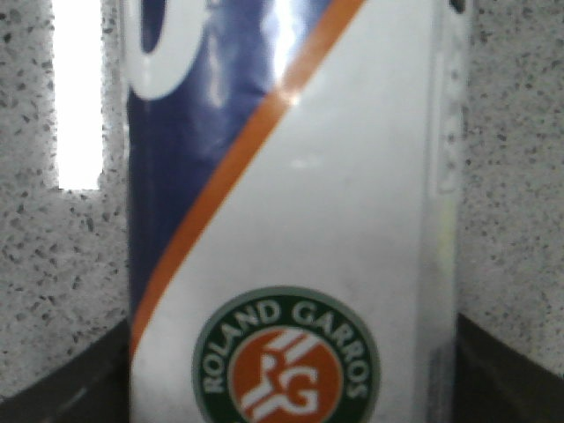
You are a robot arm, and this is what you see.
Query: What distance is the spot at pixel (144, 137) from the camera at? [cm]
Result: The depth is 7.4 cm.
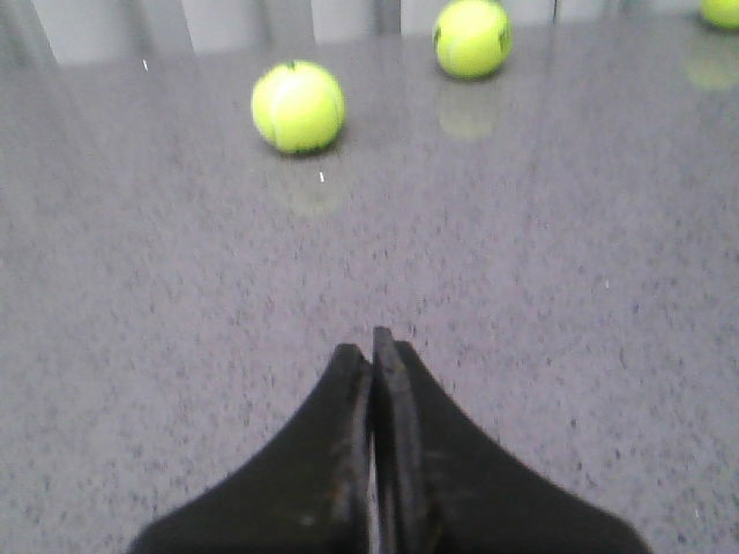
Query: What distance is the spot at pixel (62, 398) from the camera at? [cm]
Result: The depth is 28.7 cm.
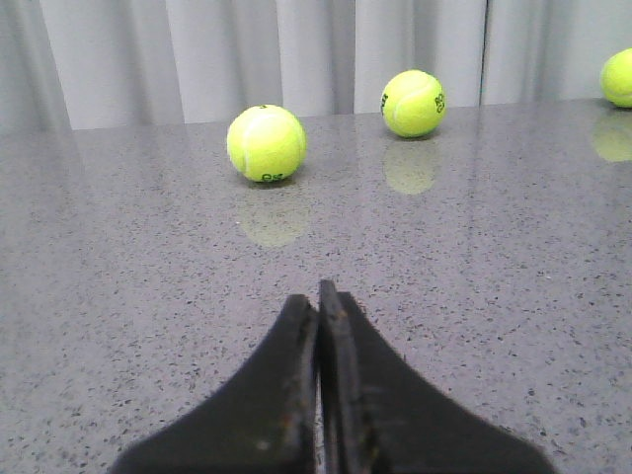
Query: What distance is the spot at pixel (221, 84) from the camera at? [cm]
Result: The depth is 65.9 cm.
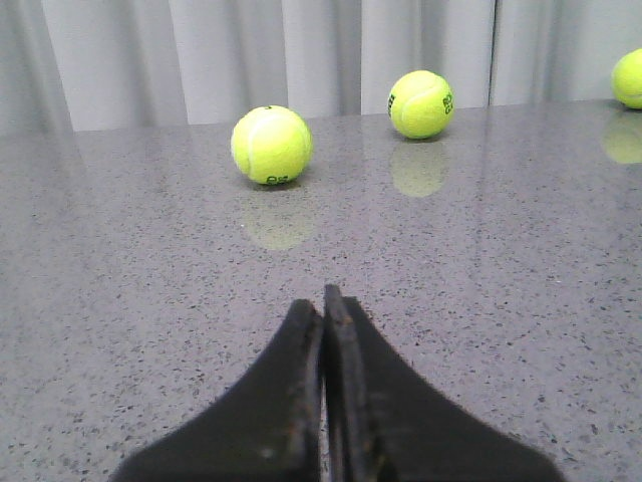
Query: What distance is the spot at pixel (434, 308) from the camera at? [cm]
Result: The depth is 26.1 cm.
